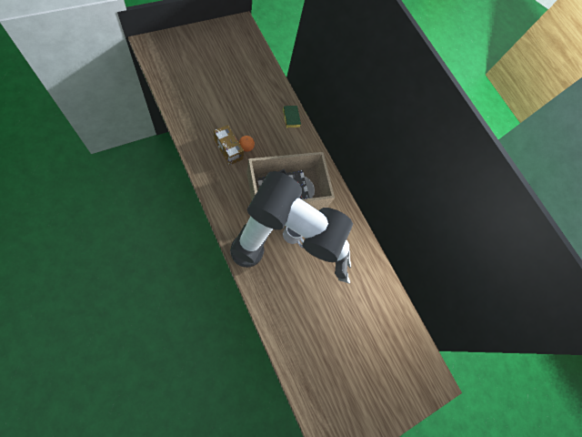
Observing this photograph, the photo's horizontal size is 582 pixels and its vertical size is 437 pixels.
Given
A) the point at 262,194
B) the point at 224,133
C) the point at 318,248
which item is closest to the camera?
the point at 262,194

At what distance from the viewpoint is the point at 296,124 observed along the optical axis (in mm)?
1558

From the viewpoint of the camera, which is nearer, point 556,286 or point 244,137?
point 556,286

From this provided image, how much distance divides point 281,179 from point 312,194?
2.165 feet

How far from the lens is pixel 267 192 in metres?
0.799

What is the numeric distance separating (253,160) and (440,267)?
1.021 meters

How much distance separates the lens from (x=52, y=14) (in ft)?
4.451

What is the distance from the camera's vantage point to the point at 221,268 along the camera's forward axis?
6.917 ft

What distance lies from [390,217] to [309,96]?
0.919 metres

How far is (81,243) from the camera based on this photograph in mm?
2016

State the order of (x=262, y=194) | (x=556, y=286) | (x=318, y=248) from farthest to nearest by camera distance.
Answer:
(x=556, y=286)
(x=318, y=248)
(x=262, y=194)

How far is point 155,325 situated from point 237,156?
1112 mm

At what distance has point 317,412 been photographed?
121.5 cm

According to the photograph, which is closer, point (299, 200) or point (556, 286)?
point (299, 200)

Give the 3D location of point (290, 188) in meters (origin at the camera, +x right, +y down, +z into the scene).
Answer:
(-0.001, -0.069, 0.812)

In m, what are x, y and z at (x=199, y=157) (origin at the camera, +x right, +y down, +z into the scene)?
(-0.372, -0.250, 1.453)

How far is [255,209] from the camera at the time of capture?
0.799m

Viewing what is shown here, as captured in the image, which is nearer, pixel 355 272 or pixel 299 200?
pixel 299 200

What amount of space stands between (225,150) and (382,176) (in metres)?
0.851

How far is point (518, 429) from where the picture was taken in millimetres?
2102

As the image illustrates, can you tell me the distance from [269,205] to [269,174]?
8.9cm

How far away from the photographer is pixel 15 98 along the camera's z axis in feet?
7.323

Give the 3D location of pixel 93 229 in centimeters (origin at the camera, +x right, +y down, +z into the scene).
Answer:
(-113.8, 6.5, 205.2)
